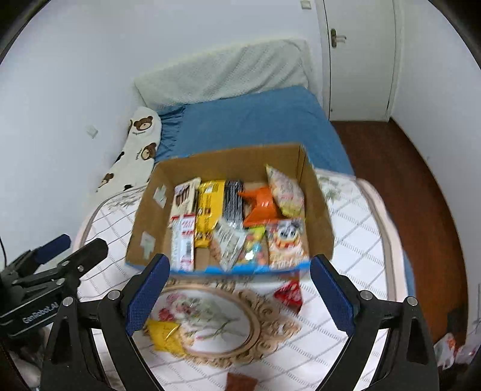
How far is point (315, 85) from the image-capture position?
1349mm

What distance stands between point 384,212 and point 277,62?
142.0 cm

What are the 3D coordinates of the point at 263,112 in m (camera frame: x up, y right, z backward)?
(0.616, 0.170, -1.209)

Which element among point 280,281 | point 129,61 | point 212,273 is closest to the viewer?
point 212,273

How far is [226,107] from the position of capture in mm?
1347

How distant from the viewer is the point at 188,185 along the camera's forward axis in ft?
1.480

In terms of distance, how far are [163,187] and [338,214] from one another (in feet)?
1.393

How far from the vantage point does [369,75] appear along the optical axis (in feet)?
3.784

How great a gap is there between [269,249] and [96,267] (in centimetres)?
47.1

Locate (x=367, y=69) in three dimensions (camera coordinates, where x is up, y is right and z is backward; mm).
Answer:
(1252, 1240, -1106)

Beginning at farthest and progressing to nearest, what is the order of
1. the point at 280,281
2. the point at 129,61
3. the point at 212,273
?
the point at 129,61 → the point at 280,281 → the point at 212,273

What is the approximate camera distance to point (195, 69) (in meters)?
1.251

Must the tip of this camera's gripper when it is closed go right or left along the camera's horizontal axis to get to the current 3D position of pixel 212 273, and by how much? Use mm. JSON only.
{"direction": "left", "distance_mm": 41}

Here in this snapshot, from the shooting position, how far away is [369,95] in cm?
134.7

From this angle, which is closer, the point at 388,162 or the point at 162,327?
the point at 162,327

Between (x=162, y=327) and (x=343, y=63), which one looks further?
(x=343, y=63)

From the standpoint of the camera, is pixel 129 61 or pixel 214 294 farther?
pixel 129 61

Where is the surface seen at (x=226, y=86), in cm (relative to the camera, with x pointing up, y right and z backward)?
(98.7, -12.2, -138.8)

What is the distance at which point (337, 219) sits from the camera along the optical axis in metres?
0.359

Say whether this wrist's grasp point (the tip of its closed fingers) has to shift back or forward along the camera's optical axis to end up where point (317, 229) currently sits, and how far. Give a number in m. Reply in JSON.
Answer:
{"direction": "forward", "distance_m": 0.182}

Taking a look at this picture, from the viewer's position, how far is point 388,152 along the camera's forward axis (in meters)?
1.337

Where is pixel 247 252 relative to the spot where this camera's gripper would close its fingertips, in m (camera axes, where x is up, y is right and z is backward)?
(-0.068, 0.014, -0.215)

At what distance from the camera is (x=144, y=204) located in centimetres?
36.3

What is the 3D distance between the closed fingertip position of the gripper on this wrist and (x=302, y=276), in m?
0.215

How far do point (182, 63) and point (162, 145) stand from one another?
2.493ft

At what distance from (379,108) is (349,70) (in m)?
0.641

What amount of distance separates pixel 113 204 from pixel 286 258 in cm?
53.4
